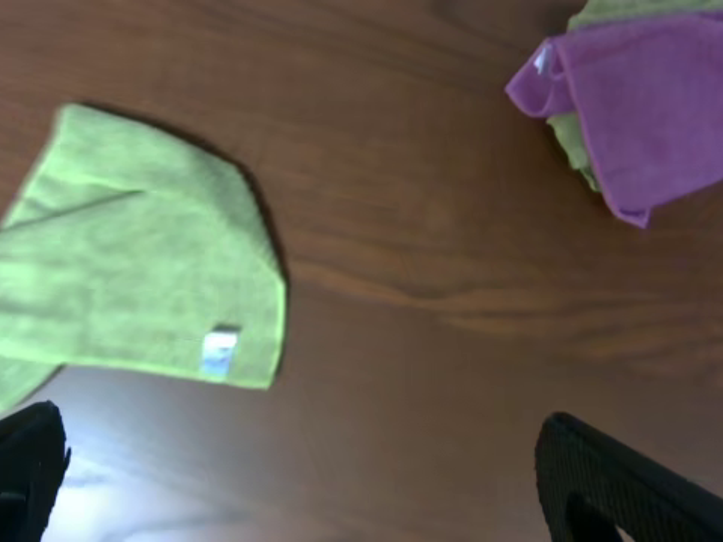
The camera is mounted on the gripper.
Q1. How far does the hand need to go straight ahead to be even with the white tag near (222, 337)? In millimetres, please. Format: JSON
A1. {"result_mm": 252}

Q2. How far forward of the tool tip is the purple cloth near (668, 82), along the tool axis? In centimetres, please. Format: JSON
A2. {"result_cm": 29.6}

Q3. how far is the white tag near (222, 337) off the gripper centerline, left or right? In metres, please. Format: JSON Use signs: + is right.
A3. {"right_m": -0.060}

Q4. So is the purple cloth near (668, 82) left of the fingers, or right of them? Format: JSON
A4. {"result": "right"}

